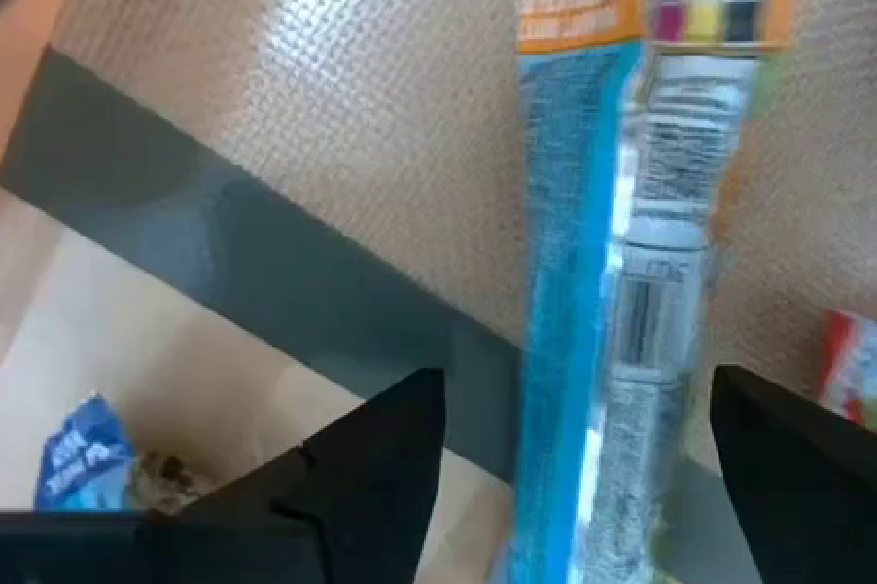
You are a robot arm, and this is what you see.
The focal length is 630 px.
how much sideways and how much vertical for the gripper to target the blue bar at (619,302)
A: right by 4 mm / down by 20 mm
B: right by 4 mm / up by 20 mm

B

